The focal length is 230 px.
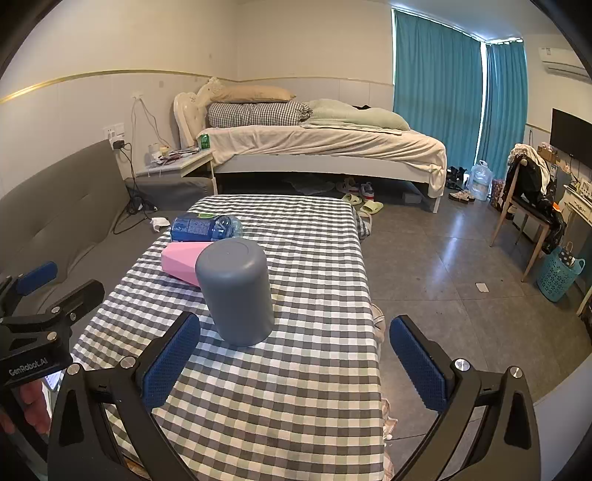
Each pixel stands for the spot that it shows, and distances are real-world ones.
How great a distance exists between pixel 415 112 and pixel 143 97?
3197 millimetres

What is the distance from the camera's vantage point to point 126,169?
1.029 metres

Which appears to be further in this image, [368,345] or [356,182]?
[356,182]

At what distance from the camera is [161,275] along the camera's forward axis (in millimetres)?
324

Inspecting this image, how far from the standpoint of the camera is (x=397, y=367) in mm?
680

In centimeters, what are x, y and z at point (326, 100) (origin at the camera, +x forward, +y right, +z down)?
(200.9, 32.9, -154.6)

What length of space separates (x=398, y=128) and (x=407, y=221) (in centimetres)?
98.0

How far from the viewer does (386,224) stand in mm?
1509

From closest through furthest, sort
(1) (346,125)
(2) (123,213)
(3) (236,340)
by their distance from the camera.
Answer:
(3) (236,340), (2) (123,213), (1) (346,125)

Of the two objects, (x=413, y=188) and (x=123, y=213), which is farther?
(x=413, y=188)

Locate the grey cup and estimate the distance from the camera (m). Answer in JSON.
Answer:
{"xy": [236, 291], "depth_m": 0.188}

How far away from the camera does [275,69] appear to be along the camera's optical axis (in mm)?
2364

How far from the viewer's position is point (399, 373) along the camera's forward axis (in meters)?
0.659

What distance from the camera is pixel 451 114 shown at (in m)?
2.335

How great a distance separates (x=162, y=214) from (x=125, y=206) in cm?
27.1

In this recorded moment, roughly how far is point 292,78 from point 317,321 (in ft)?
10.509

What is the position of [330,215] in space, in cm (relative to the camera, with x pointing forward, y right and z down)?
(49.0, 7.8, -7.3)

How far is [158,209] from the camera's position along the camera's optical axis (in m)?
1.020
